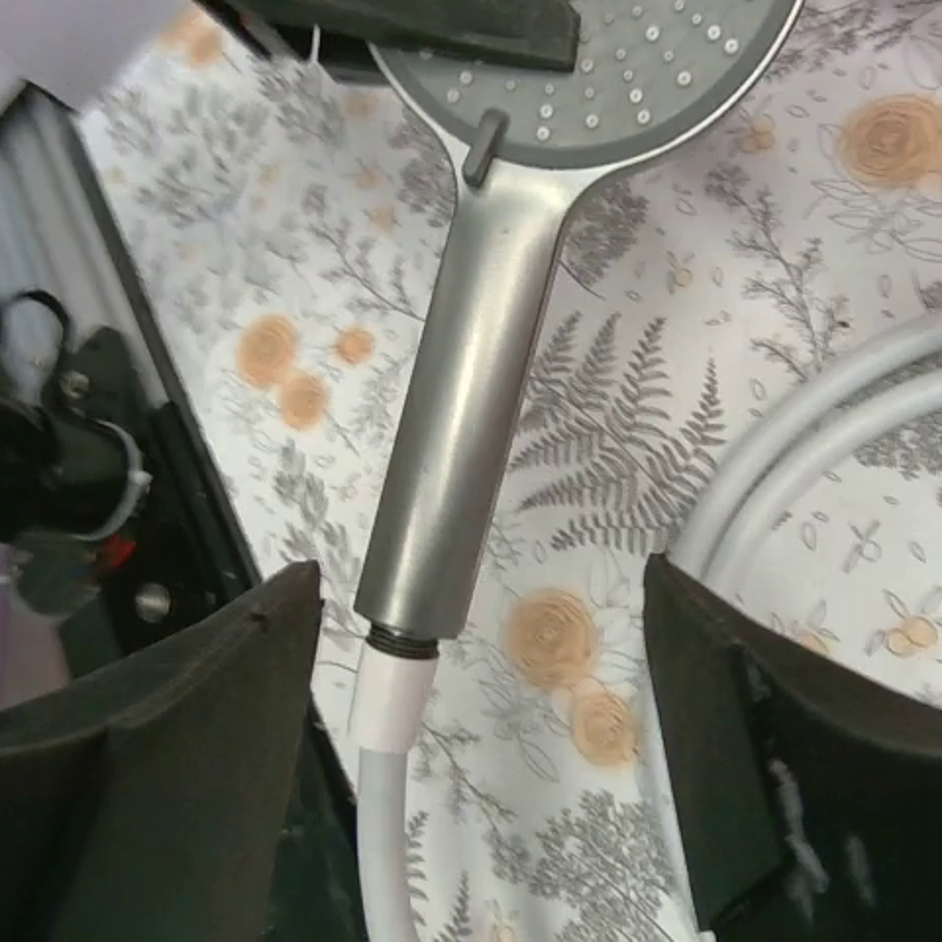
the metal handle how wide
30 millimetres

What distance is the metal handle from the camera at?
206 millimetres

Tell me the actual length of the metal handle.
126 millimetres

